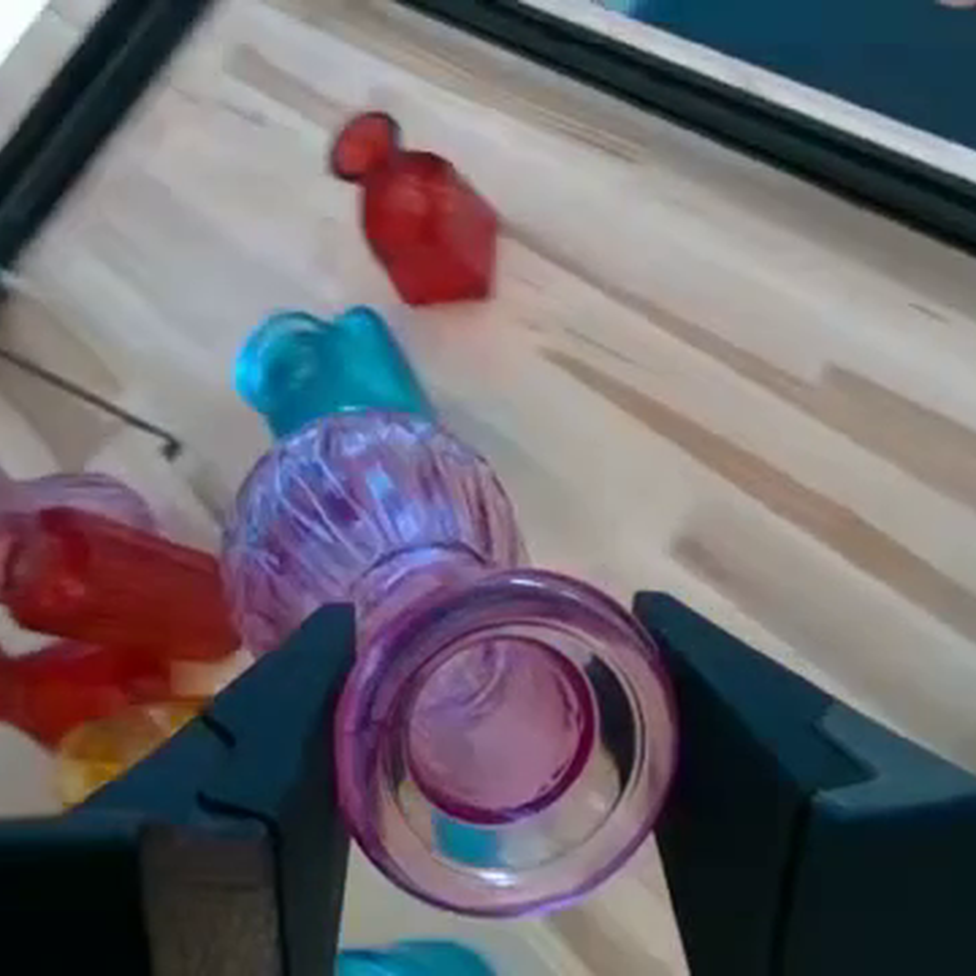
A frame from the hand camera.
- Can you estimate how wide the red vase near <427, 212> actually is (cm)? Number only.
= 5.8
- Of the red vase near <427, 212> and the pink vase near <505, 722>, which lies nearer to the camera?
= pink vase
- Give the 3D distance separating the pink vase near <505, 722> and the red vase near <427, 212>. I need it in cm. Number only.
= 37.6
